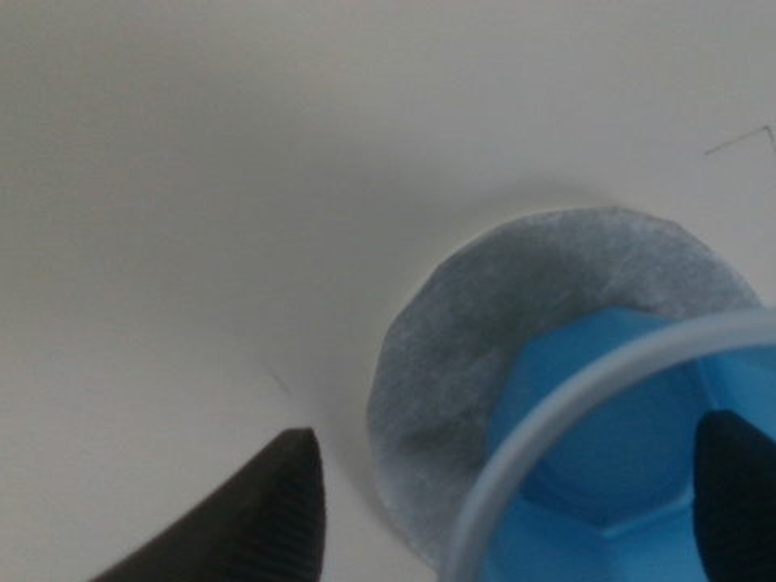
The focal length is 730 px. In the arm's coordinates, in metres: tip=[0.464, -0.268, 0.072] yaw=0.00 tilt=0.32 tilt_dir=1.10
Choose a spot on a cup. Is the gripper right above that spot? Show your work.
Cup: at (623, 424)
Going straight down, the gripper lands at: (489, 431)
Offset right in the image ~ 0.029 m
Offset up in the image ~ -0.001 m
Image right, in the arm's axes = (cos(yaw), sin(yaw)) = (cos(0.00), sin(0.00)) = (1.000, 0.000)
Image up, in the arm's axes = (-sin(yaw), cos(yaw)) = (0.000, 1.000)
Move = offset right * image right + offset up * image up = 0.029 * (1.000, 0.000) + (-0.001) * (0.000, 1.000) = (0.029, -0.001) m
Goal = tip + move = (0.464, -0.268) + (0.029, -0.001) = (0.493, -0.269) m
Distance to move = sqrt(0.029**2 + (-0.001)**2) = 0.029 m
Lined up (within 0.02 m)? 0.029 >= 0.02, so no
